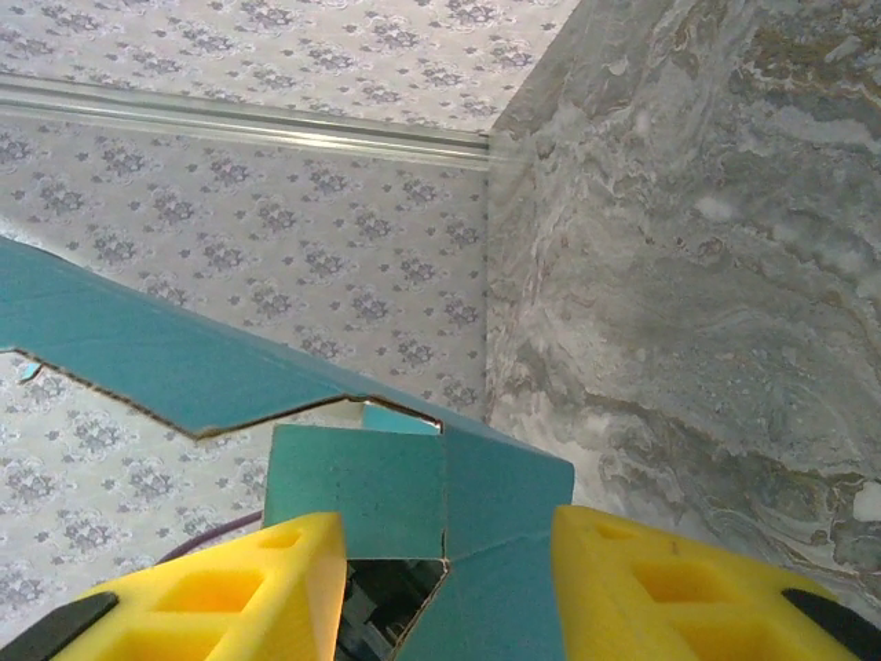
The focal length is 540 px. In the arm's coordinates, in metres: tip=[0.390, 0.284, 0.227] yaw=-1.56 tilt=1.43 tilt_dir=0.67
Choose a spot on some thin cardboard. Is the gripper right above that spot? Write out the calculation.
Thin cardboard: at (427, 482)
Going straight down, the gripper lands: right of the picture
Gap right in the picture ≈ -0.017 m
Gap up in the picture ≈ 0.012 m
Picture right, in the arm's axes = (cos(yaw), sin(yaw)) = (cos(-1.56), sin(-1.56)) = (0.011, -1.000)
Picture up, in the arm's axes = (-sin(yaw), cos(yaw)) = (1.000, 0.011)
Move = gap right × picture right + gap up × picture up = -0.017 × (0.011, -1.000) + 0.012 × (1.000, 0.011) = (0.012, 0.017) m
New position = tip + move = (0.390, 0.284) + (0.012, 0.017) = (0.402, 0.301) m
Length of the move = √(0.012² + 0.017²) = 0.021 m
Lined up (within 0.02 m)? 0.021 ≥ 0.02, so no
